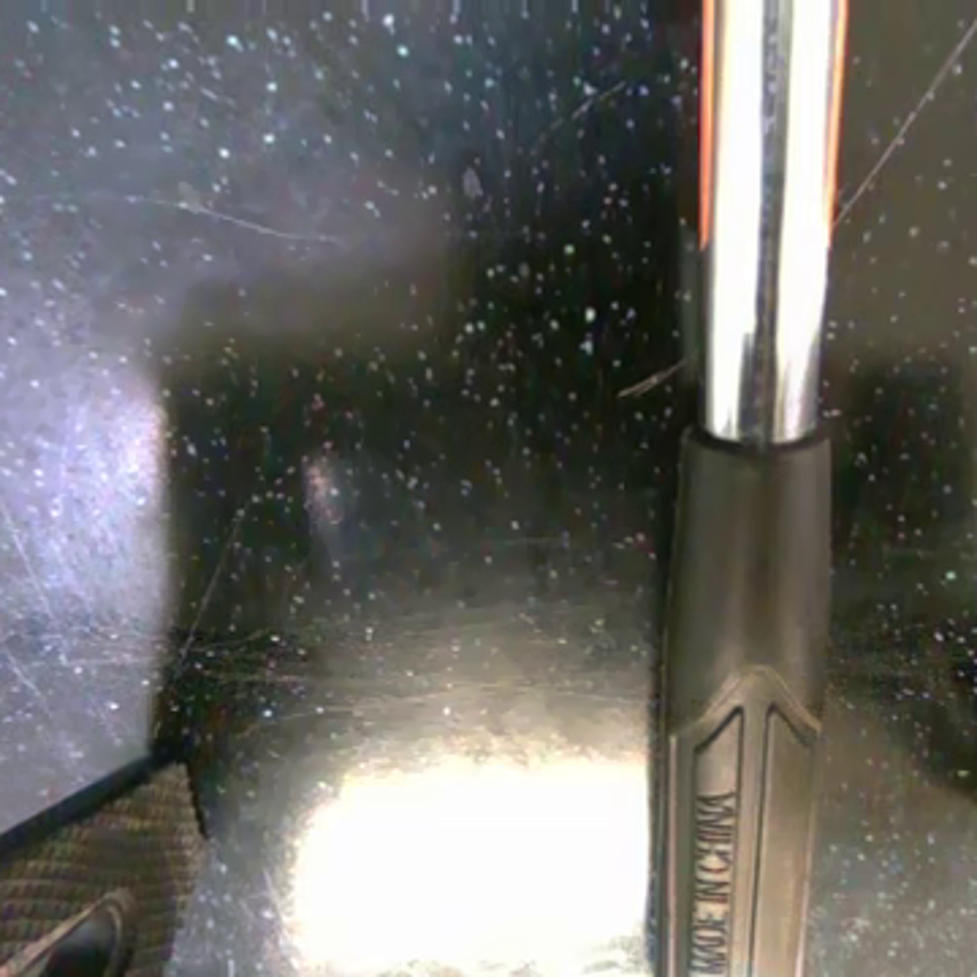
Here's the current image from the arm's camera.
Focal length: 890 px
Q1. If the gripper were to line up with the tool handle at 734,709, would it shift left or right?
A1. right

